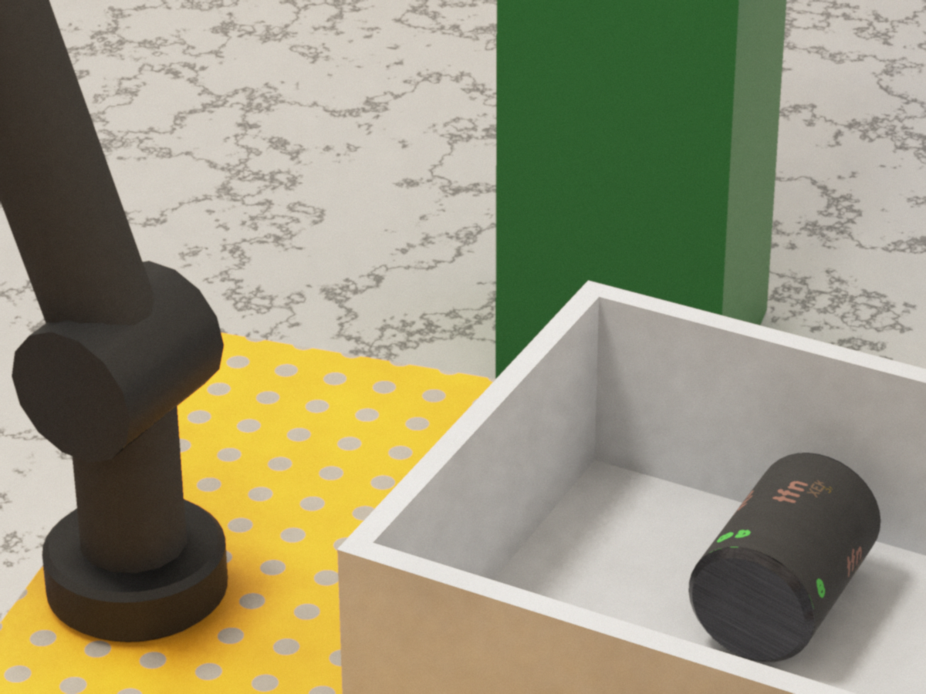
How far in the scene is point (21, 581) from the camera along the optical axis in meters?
3.023

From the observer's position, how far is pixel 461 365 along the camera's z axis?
132.95 inches

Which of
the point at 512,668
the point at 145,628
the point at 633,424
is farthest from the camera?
the point at 633,424

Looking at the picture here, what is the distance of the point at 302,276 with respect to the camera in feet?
11.655

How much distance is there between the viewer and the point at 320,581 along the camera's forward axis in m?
1.630

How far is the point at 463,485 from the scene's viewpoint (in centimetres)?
155.1

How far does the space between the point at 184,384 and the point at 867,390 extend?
388 mm

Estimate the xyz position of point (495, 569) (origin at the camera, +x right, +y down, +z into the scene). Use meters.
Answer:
(0.019, 0.128, 1.625)

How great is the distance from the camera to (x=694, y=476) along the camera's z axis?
1.697 metres

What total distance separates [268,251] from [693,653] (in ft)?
7.436

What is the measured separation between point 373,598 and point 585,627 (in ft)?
0.404

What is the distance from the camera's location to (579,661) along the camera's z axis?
141.3 centimetres

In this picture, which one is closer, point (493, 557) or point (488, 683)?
point (488, 683)

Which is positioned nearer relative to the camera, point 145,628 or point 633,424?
point 145,628

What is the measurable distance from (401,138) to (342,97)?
0.485ft

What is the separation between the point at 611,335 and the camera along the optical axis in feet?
5.493

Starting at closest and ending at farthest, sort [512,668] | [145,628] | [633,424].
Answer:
1. [512,668]
2. [145,628]
3. [633,424]

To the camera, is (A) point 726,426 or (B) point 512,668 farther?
(A) point 726,426

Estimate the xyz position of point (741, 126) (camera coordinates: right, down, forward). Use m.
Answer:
(0.305, -0.241, 3.101)

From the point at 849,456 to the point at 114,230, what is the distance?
1.471 feet

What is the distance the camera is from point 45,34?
1.455m

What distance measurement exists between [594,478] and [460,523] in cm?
17.2

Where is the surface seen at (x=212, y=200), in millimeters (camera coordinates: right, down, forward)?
(-328, -192, 3715)
